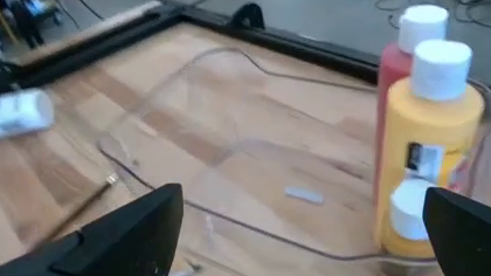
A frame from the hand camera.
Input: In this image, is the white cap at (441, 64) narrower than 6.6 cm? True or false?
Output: True
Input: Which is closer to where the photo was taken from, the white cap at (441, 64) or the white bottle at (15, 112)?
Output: The white cap
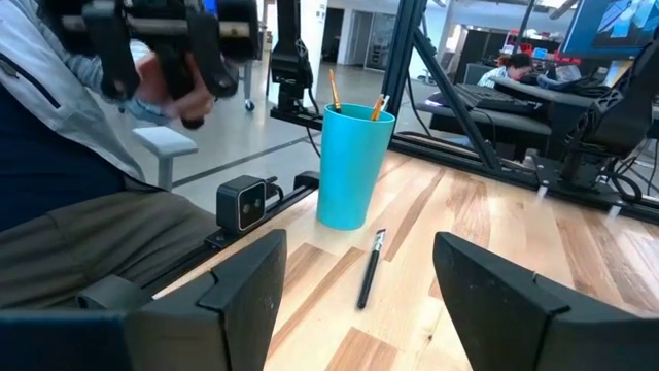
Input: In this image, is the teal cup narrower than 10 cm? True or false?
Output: True
